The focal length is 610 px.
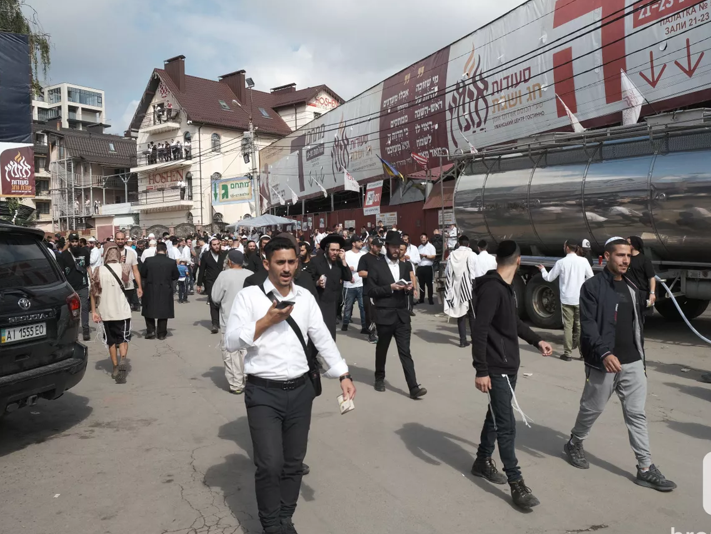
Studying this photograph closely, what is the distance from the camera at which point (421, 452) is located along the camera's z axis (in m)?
5.12

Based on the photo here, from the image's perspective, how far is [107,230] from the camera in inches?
2149

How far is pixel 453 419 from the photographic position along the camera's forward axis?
6043mm

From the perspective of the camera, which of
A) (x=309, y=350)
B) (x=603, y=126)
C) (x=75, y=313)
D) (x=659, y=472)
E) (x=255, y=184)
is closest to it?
(x=309, y=350)

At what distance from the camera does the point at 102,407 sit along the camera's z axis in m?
6.85

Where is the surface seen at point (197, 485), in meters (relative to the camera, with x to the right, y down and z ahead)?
(-1.16, 1.61, 4.57)

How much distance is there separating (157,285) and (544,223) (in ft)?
23.2

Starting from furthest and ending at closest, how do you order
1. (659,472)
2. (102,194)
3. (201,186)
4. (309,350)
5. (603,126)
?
(102,194) → (201,186) → (603,126) → (659,472) → (309,350)

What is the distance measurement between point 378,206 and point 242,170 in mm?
27695

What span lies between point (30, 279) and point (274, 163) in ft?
111

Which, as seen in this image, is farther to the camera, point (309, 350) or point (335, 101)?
point (335, 101)

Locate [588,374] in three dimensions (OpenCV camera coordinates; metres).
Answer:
(1.79, 0.82, 4.64)

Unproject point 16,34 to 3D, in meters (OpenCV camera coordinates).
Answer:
(-10.68, -7.32, 19.93)

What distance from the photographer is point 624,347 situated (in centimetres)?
440

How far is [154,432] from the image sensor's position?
19.3 feet

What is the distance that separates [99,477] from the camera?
4.78 metres

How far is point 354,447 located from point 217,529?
1683 millimetres

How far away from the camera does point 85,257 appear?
13185 millimetres

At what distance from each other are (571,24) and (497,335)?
15281 mm

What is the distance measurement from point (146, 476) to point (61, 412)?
96.2 inches

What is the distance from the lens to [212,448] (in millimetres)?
5381

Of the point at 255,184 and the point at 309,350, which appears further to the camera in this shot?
the point at 255,184
